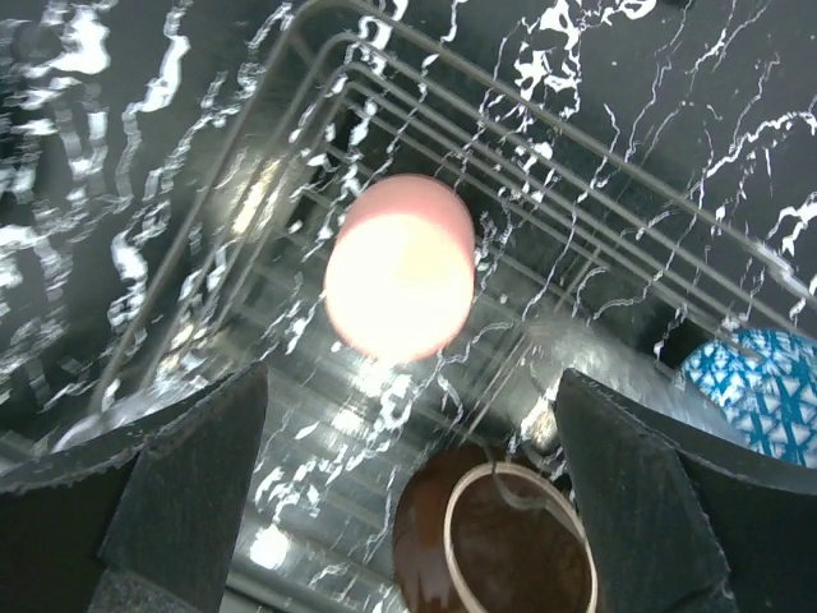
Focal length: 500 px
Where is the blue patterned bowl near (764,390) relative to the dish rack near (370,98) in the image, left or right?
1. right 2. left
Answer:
1
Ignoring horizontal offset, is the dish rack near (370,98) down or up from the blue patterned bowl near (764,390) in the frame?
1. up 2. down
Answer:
1
